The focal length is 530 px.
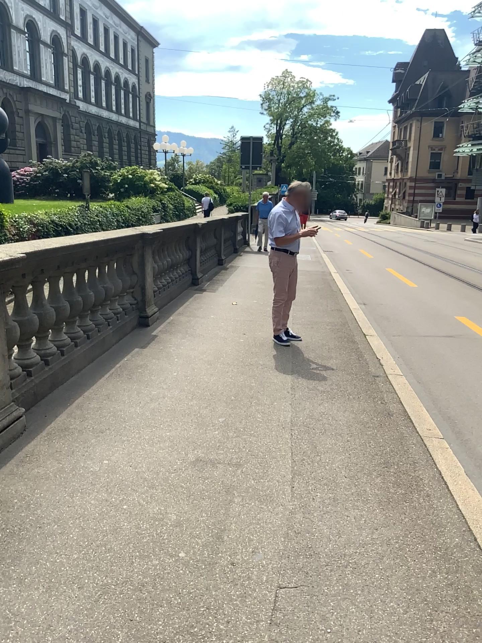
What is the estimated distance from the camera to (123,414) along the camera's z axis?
353 cm

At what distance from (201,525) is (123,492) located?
45cm

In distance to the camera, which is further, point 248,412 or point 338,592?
point 248,412

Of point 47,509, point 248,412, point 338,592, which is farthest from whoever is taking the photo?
point 248,412

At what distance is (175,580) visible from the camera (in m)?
2.06

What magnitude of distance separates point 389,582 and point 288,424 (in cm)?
151

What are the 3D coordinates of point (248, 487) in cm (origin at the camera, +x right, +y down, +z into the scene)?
(4, 89, 276)

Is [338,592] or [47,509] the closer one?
[338,592]

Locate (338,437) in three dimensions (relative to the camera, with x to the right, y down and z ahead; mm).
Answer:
(629, 780, 3402)

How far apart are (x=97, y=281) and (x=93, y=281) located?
0.11 m

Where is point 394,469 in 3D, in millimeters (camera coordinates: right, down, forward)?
(869, 875, 3014)

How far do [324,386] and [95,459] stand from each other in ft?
6.65

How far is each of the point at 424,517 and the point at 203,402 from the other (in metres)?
1.75

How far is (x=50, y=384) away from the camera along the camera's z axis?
3.82 metres

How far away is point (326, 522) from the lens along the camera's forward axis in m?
2.50

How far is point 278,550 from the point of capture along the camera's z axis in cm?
228

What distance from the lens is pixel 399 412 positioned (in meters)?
3.84

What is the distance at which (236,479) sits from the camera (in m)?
2.82

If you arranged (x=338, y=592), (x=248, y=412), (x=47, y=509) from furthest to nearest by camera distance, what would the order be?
1. (x=248, y=412)
2. (x=47, y=509)
3. (x=338, y=592)

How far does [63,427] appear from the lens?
3262 mm

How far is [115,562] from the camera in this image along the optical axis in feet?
6.98

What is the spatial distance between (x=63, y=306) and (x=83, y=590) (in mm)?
2429
